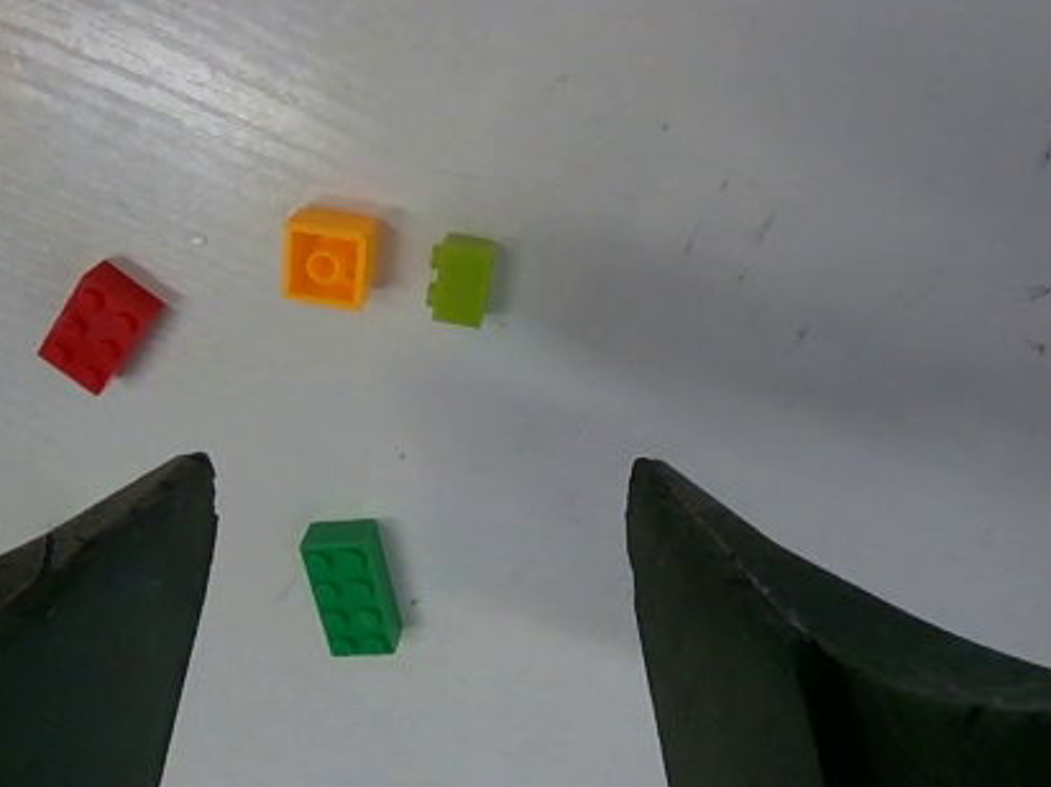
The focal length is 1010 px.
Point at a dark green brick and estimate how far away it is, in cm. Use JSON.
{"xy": [351, 586], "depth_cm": 22.5}
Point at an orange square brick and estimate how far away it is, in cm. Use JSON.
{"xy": [331, 254], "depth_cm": 19.1}
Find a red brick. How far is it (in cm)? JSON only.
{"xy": [101, 325], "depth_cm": 20.9}
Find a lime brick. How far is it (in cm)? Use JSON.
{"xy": [464, 279], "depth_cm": 19.3}
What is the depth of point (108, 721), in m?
0.10
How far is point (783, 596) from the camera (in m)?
0.09
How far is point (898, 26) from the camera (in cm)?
16.7
